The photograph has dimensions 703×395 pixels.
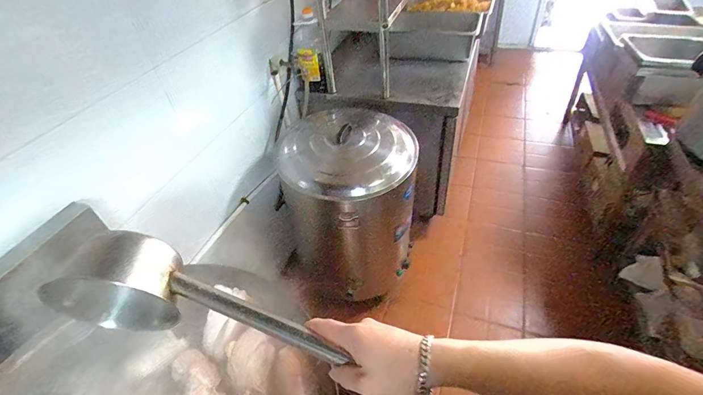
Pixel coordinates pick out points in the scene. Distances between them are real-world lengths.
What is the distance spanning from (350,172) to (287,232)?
0.497 m

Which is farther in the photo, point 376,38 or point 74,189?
point 376,38

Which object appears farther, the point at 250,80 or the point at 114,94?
the point at 250,80

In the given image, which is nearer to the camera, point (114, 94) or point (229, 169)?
point (114, 94)

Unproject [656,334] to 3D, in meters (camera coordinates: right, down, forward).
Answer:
(1.117, 0.503, 1.309)

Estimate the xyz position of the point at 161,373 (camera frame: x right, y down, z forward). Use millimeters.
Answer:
(-322, 299, 605)

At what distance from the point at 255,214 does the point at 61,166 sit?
2.315 feet

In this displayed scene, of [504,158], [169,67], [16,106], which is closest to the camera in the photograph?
[16,106]

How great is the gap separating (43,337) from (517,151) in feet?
8.896

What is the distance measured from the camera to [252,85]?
1472 mm

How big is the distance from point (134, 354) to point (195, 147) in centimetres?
82.6

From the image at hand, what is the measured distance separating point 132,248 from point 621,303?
179.0 cm

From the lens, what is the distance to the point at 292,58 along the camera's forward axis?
162.5 centimetres

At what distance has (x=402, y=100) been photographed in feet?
5.400

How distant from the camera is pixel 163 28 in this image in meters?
1.119

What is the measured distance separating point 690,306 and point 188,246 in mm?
1619

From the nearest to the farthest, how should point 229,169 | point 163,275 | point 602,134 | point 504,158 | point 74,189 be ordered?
1. point 163,275
2. point 74,189
3. point 229,169
4. point 602,134
5. point 504,158

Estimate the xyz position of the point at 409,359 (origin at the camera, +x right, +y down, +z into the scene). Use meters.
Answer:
(0.055, 0.154, 0.340)

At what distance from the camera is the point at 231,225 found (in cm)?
147.8

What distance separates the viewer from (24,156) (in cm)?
83.6

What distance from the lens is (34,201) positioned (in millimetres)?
844

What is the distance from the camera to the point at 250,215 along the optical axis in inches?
59.34

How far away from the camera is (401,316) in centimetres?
176.7
